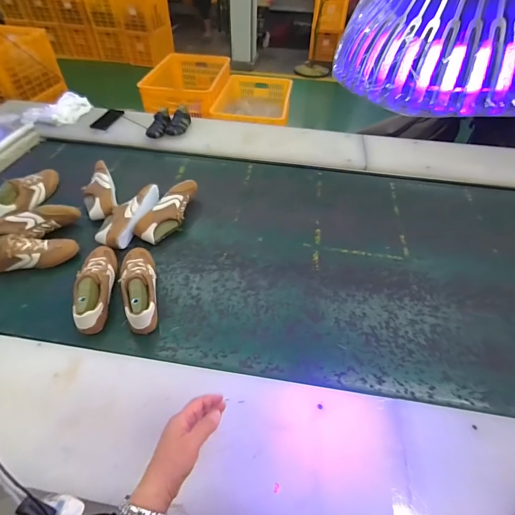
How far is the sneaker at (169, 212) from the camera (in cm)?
100.4
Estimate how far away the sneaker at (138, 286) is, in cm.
79.6
